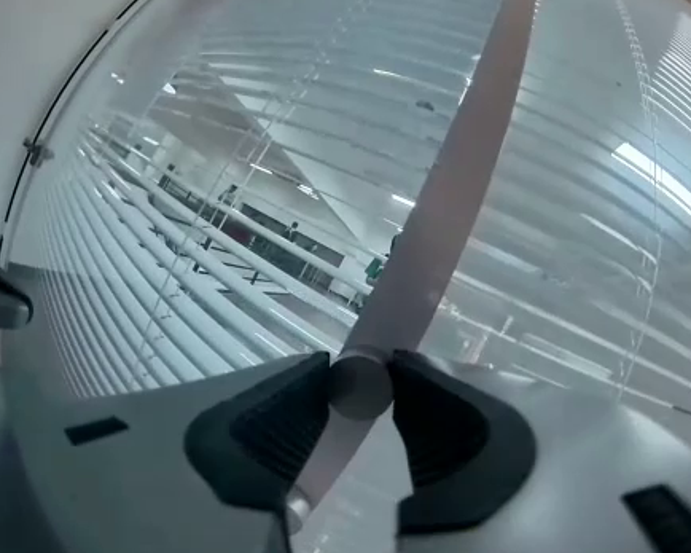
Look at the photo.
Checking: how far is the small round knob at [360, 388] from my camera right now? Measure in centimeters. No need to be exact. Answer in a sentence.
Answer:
The small round knob at [360, 388] sits 11 centimeters from the camera.
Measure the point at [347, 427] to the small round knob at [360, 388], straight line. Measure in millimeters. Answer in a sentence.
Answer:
The actual distance between the point at [347, 427] and the small round knob at [360, 388] is close to 35 millimeters.
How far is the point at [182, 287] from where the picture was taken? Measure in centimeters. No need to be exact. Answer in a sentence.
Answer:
The point at [182, 287] appears at a camera distance of 19 centimeters.
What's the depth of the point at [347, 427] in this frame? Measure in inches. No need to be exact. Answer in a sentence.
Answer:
From the lens, the point at [347, 427] is about 5 inches away.
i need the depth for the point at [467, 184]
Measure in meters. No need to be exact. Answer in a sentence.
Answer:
Relative to the camera, the point at [467, 184] sits at a depth of 0.12 meters.
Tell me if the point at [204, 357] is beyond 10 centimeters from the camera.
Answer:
yes
